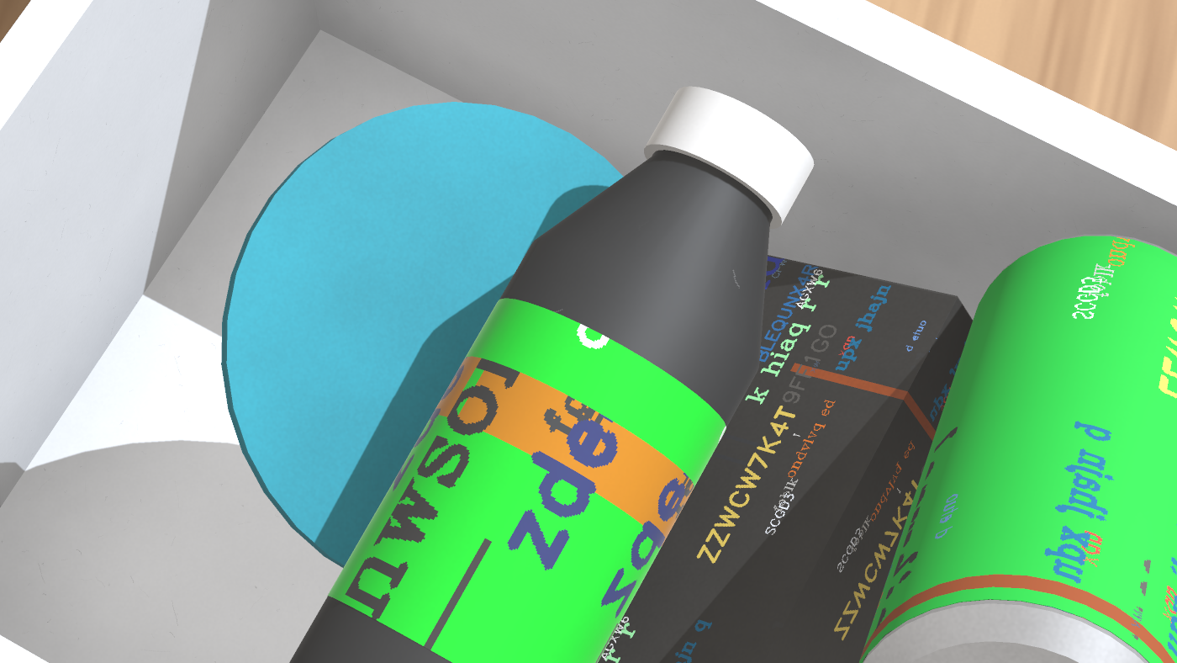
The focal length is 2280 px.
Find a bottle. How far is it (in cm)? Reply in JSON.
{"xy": [578, 411], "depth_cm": 40.2}
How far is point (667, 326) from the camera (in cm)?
40.6
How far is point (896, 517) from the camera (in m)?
0.455
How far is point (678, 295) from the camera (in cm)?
40.7
